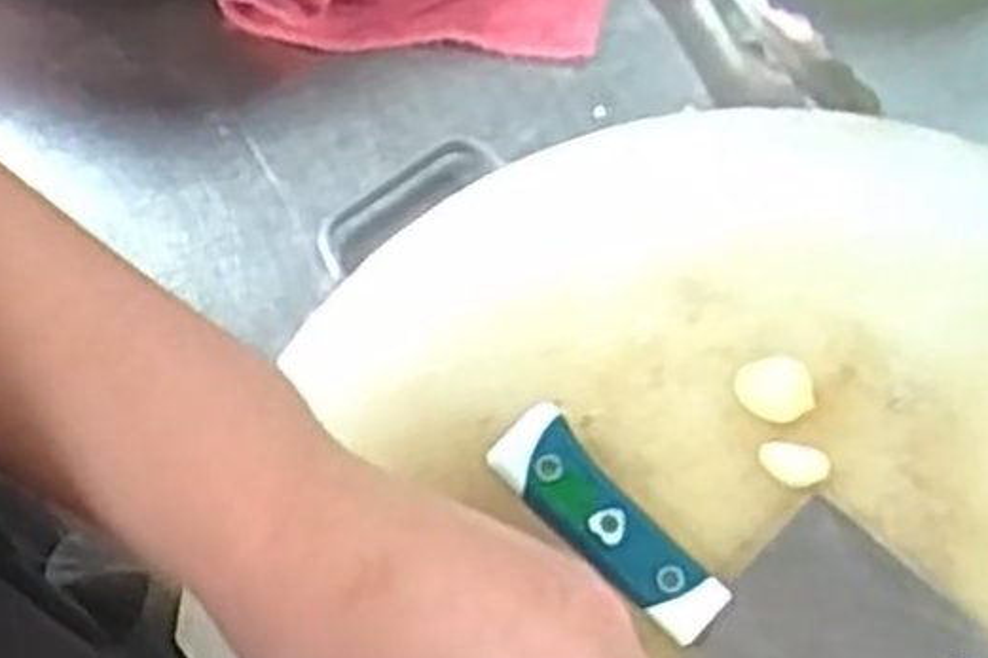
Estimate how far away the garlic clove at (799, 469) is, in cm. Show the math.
Opposite edges: (758, 460), (830, 472)
True span ≈ 2.8 cm
Apparent span = √((830 - 758)² + (472 - 460)²) = 73 px
Focal length ≈ 1470 px
Distance = focal length · true span / apparent span = 1470 · 2.8 / 73 = 56.4 cm
